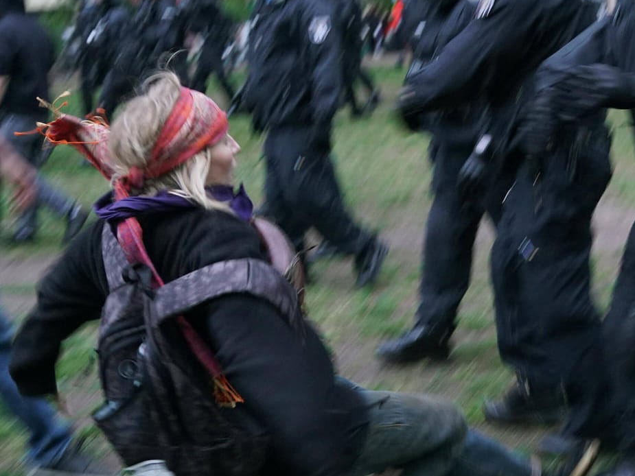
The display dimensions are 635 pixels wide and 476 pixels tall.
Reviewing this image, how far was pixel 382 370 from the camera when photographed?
5.43 meters

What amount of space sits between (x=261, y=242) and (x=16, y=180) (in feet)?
5.20

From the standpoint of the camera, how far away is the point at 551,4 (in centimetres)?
407

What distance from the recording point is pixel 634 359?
2091 mm

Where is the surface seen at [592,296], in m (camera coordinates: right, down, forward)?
(0.96, 0.21, 4.11)

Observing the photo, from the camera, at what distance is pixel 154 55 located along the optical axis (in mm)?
13457

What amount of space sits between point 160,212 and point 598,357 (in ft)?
6.12

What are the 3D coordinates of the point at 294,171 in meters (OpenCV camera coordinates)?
(-0.12, -0.37, 6.71)

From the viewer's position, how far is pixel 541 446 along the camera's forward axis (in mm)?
4246

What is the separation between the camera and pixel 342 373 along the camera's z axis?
5.52 metres

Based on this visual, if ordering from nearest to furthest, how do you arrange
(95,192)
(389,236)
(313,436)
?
(313,436)
(389,236)
(95,192)

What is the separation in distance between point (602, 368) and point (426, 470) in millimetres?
1042

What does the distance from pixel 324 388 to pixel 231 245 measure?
14.6 inches

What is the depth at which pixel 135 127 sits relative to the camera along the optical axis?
2704 millimetres

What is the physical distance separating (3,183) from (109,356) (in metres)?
6.70

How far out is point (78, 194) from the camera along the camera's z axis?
34.9 feet

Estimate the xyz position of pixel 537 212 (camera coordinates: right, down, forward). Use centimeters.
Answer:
(75, -9, 402)

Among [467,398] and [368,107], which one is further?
[368,107]

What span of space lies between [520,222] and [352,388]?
1.33 metres

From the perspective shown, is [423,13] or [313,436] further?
[423,13]

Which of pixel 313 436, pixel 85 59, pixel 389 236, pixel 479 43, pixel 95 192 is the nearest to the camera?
pixel 313 436

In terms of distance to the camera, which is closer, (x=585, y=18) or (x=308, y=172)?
(x=585, y=18)

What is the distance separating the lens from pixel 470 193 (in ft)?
14.0
